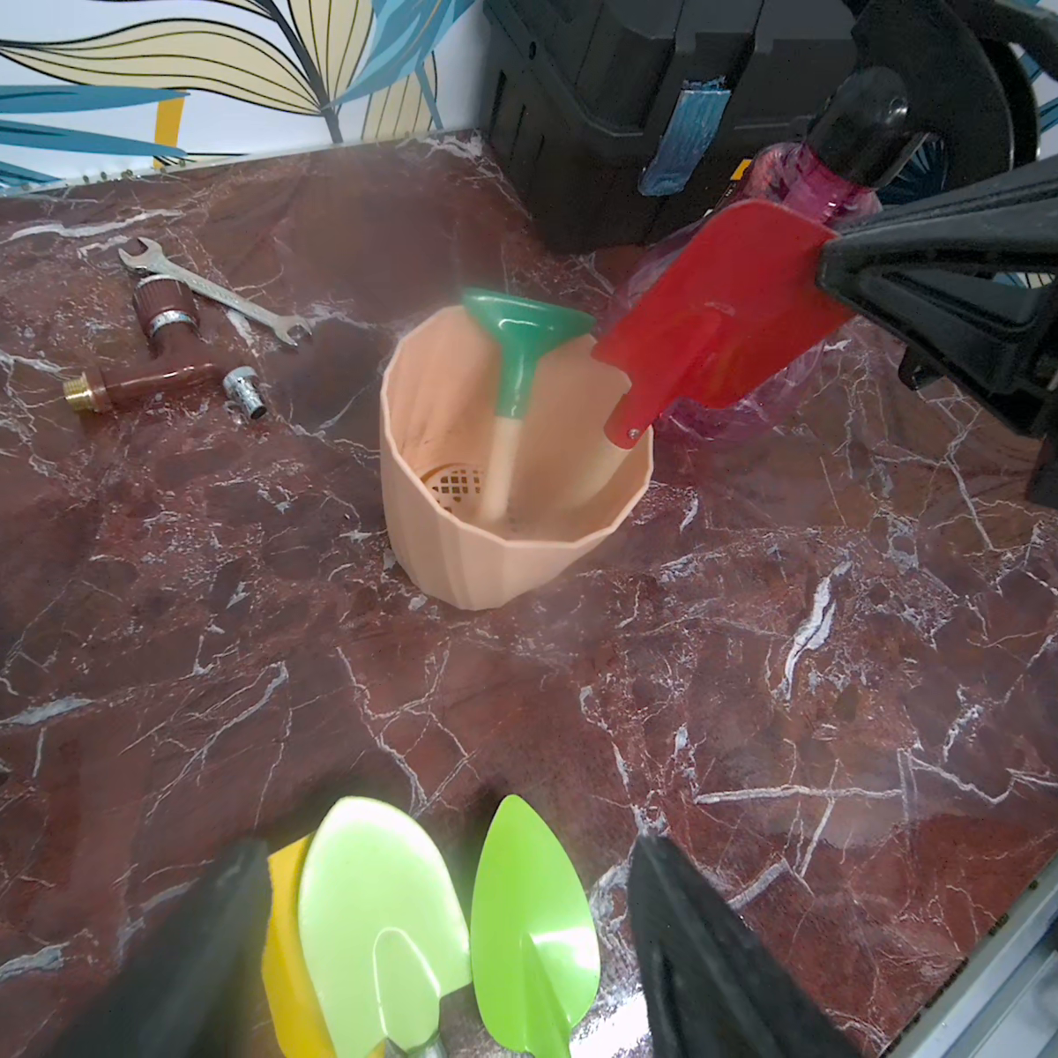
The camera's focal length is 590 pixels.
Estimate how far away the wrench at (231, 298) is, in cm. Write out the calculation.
Actual size ≈ 13.3 cm
Opposite edges: (140, 254), (309, 335)
Size in the image = sqrt((309 - 140)^2 + (335 - 254)^2) = 187 px
Distance = focal length * actual size / size in the image = 590 * 13.3 / 187 = 42.0 cm
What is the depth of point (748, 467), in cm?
47.0
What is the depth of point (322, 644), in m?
0.346
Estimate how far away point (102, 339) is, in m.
0.403
